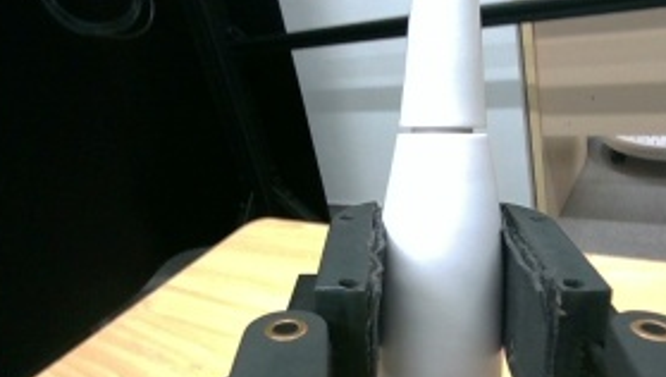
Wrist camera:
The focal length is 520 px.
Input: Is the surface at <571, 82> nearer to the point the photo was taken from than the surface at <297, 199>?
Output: Yes.
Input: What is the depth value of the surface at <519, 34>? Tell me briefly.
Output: Maybe 120.5 centimetres.
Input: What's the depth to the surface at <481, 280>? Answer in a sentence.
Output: It's roughly 9.1 centimetres from the lens.
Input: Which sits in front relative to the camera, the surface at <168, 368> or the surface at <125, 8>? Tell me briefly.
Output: Closer: the surface at <168, 368>
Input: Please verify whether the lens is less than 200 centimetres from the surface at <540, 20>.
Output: Yes.
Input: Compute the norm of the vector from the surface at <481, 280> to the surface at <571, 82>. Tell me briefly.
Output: Best guess: 126.2 centimetres.
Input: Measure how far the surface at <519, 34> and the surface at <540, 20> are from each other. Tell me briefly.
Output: Close to 29.7 centimetres.
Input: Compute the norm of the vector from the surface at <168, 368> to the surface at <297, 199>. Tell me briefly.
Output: About 112.8 centimetres.
